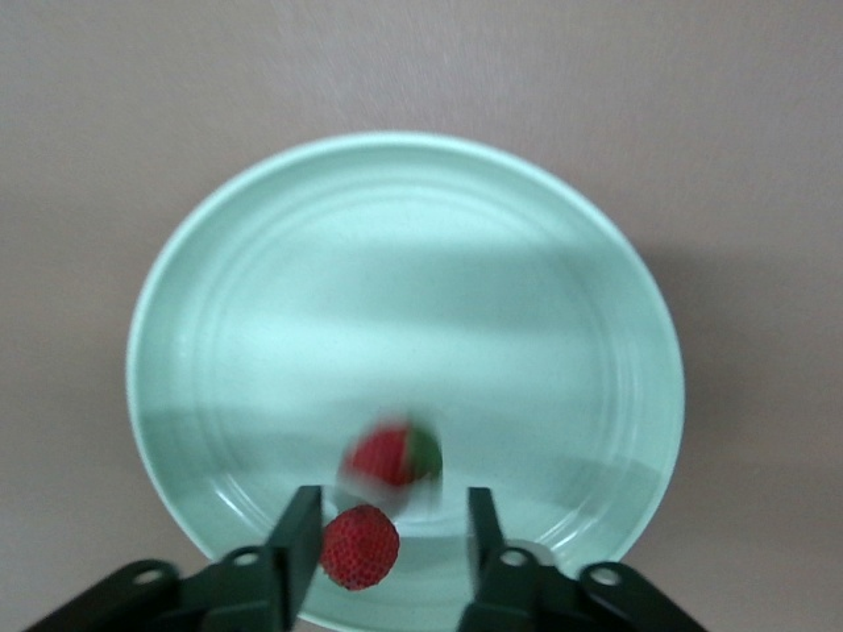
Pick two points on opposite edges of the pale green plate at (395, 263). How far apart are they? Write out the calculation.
Actual size ≈ 19.4 cm
Edge pixels: (153, 484), (647, 271)
Size in the image = √((647 - 153)² + (484 - 271)²) = 538 px
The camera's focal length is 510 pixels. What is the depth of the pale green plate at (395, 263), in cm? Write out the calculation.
Distance = focal length · actual size / size in the image = 510 · 19.4 / 538 = 18.4 cm
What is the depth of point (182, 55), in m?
0.176
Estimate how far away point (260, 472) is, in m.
0.216
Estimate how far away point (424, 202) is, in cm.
17.8
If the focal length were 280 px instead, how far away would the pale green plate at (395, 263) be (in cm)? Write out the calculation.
Distance = focal length · actual size / size in the image = 280 · 19.4 / 538 = 10.1 cm
